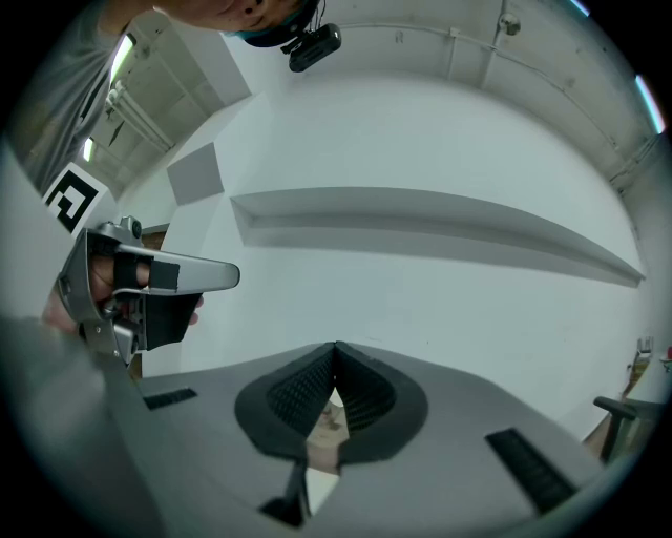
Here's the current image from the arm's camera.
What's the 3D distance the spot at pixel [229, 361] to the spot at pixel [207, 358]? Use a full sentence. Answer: The straight-line distance between the spot at pixel [229, 361] and the spot at pixel [207, 358] is 9.0 centimetres.
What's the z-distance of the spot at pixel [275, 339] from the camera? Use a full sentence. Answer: Measured from the camera, the spot at pixel [275, 339] is 51.0 centimetres away.
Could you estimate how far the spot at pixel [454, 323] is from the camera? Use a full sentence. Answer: The depth at the spot at pixel [454, 323] is 43.1 centimetres.
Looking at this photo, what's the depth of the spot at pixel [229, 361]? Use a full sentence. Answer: From the lens, the spot at pixel [229, 361] is about 51.2 centimetres away.
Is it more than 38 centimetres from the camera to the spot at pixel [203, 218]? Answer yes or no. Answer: yes
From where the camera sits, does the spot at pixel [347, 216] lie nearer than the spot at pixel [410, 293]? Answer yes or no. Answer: no
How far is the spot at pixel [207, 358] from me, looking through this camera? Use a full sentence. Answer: From where the picture was taken, the spot at pixel [207, 358] is about 45.2 centimetres away.
